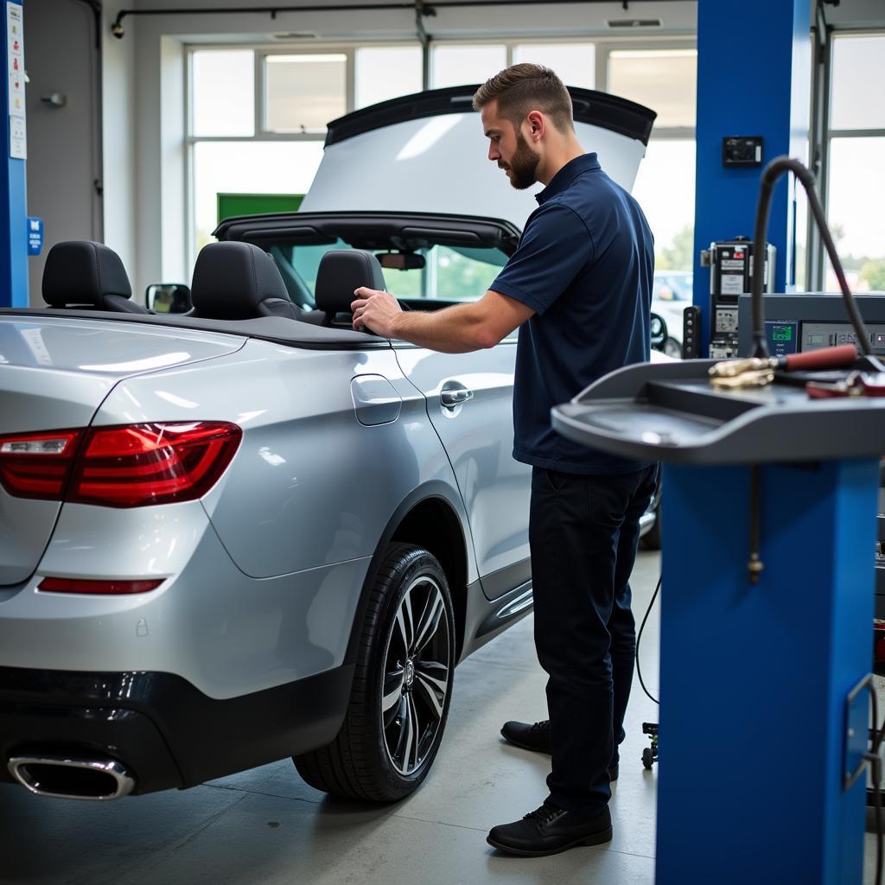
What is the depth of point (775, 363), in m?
1.818
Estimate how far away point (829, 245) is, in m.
1.759
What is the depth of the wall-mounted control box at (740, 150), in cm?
330.9
